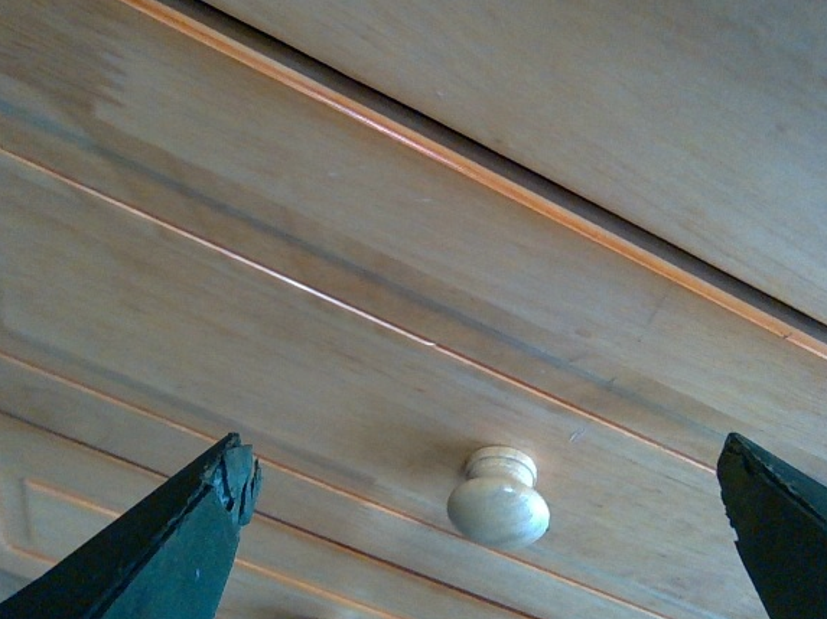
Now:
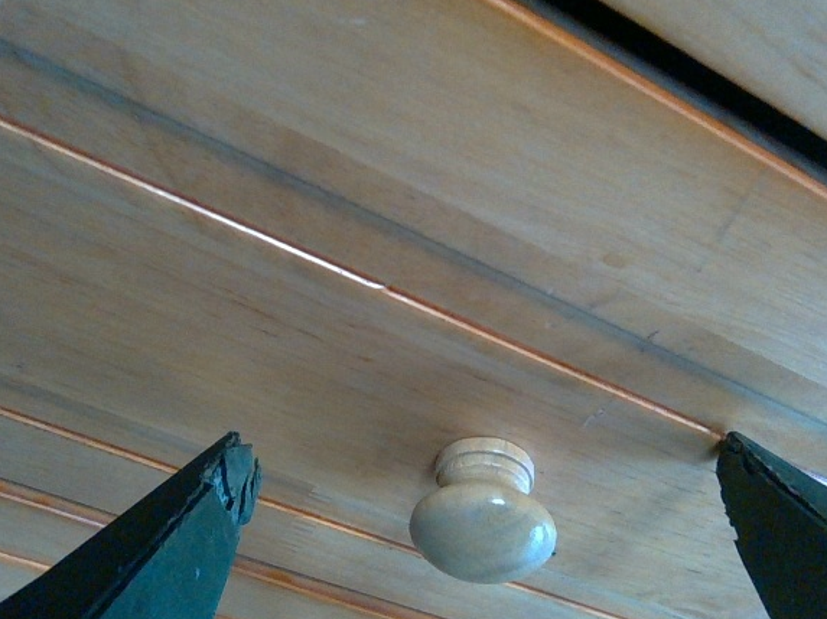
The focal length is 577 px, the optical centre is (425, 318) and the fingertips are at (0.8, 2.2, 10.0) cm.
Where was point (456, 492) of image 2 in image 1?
[479, 483]
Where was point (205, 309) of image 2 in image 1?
[314, 354]
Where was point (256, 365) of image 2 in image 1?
[343, 392]
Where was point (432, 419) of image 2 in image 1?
[464, 432]
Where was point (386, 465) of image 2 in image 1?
[430, 465]
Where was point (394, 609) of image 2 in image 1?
[430, 581]
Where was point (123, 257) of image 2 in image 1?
[265, 321]
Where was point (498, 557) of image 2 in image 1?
[507, 528]
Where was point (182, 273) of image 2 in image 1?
[302, 331]
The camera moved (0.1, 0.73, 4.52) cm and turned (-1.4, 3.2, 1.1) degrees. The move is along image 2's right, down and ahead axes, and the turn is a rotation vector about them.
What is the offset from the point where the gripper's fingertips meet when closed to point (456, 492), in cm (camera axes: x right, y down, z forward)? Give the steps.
Match in image 1: (479, 483)
Lens distortion: small
With the camera's turn undone = (479, 483) rotated by (1.4, -3.2, -1.1) degrees = (449, 467)
Disparity in y = 467 - 492 = -25 px
Pixels from centre = 467 - 318 = 149 px
Depth = (focal length × move down - pixels from centre × move ahead) / disparity = (577 × 0.73 - 149 × 4.52) / (-25) = (421.21 - 673.48) / (-25) = -252.27 / (-25) = 10.1 cm
Right of the camera = (x - centre x) × depth / focal length = (456 - 425) × 10.1 / 577 = 0.5 cm
Down from the camera = (y - centre y) × depth / focal length = (492 - 318) × 10.1 / 577 = 3.0 cm
Offset = (right, down, depth) - fingertips = (0.5, 3.0, 10.1) - (0.8, 2.2, 10.0) = (-0.3, 0.8, 0.1) cm
Between the fingers? yes
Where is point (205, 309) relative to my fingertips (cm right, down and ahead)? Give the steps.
Match in image 1: (314, 354)
Lens distortion: small
With the camera's turn undone = (314, 354) rotated by (1.4, -3.2, -1.1) degrees = (281, 343)
Disparity in x = 281 - 205 = 76 px
Pixels from centre = 281 - 425 = -144 px
Depth = (focal length × move right - pixels from centre × move ahead) / disparity = (577 × 0.1 - (-144) × 4.52) / 76 = (57.7 - (-650.88)) / 76 = 708.58 / 76 = 9.3 cm
Right of the camera = (x - centre x) × depth / focal length = (205 - 425) × 9.3 / 577 = -3.5 cm
Down from the camera = (y - centre y) × depth / focal length = (309 - 318) × 9.3 / 577 = -0.1 cm
Offset = (right, down, depth) - fingertips = (-3.5, -0.1, 9.3) - (0.8, 2.2, 10.0) = (-4.3, -2.3, -0.7) cm
Between the fingers? no
